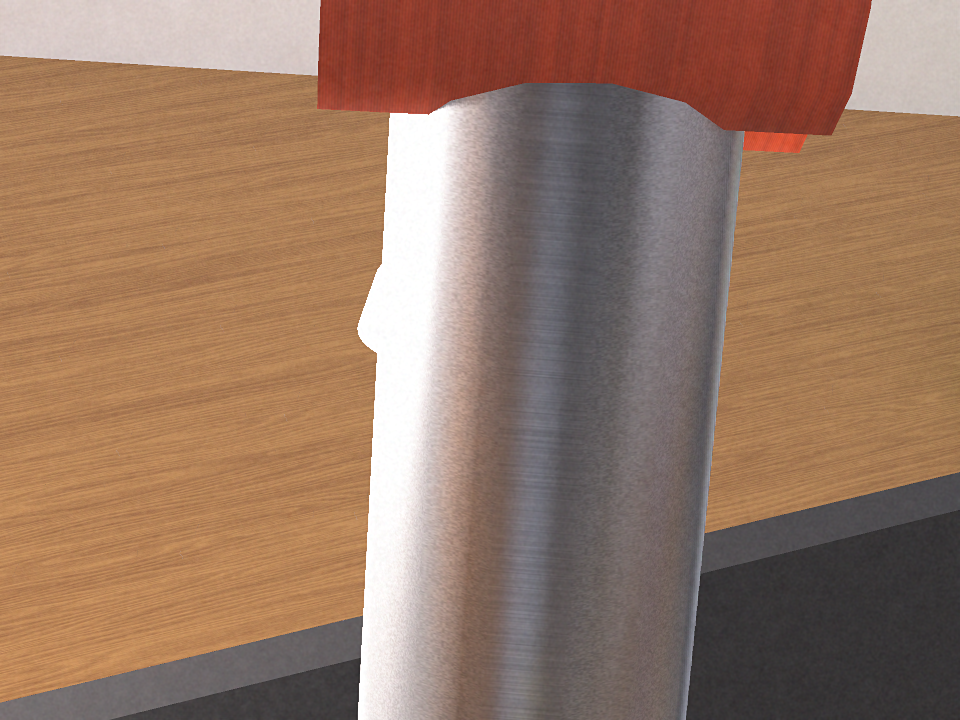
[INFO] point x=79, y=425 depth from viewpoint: 2.73 m
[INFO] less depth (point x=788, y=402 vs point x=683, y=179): Point x=683, y=179
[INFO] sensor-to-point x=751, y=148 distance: 0.94 m
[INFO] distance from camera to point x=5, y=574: 2.52 m
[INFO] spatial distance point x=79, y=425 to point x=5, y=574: 0.25 m
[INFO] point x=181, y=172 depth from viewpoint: 3.17 m
